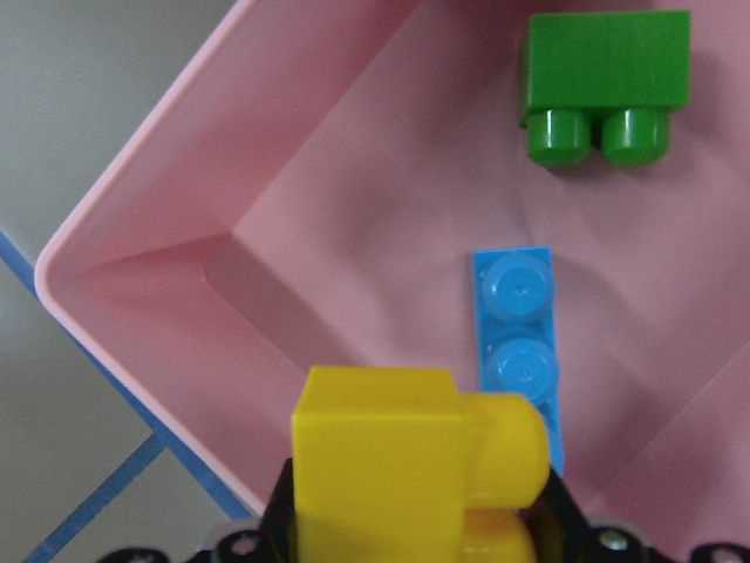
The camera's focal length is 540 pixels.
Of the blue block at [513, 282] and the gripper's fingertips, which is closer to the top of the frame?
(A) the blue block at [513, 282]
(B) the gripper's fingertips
A
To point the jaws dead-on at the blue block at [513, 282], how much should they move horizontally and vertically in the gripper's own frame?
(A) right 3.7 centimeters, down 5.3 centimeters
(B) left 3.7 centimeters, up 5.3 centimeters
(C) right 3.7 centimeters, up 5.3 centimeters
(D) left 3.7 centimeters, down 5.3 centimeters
C
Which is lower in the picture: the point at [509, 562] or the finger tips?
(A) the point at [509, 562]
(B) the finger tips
A
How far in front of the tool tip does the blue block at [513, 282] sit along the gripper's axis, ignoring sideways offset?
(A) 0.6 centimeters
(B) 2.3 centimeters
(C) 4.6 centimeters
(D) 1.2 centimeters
C
